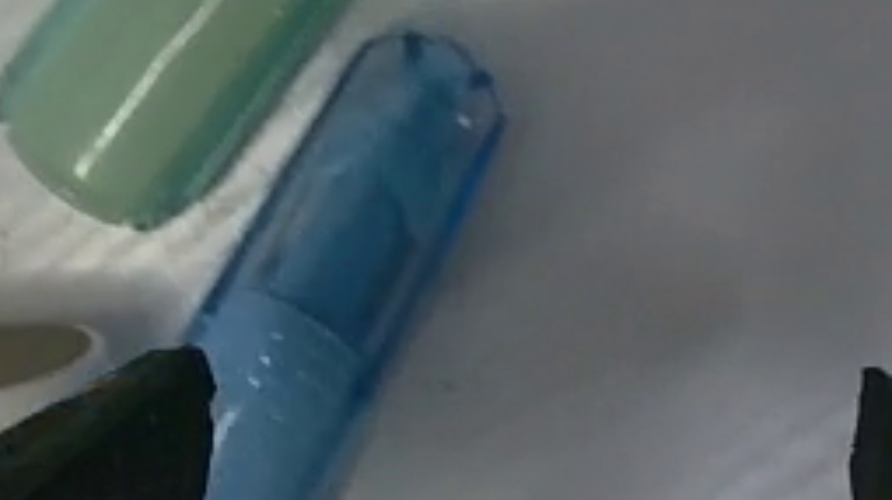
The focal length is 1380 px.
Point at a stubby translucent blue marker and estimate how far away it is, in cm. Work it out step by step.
Location: (302, 326)
Edges: (216, 287), (387, 366)
Size in the image = √((387 − 216)² + (366 − 287)²) = 188 px
Physical size ≈ 2.3 cm
Distance = focal length × physical size ÷ size in the image = 1380 × 2.3 ÷ 188 = 16.9 cm
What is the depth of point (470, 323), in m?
0.180
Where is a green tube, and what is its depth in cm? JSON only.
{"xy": [162, 57], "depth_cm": 15.9}
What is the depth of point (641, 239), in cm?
17.5
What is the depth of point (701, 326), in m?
0.178
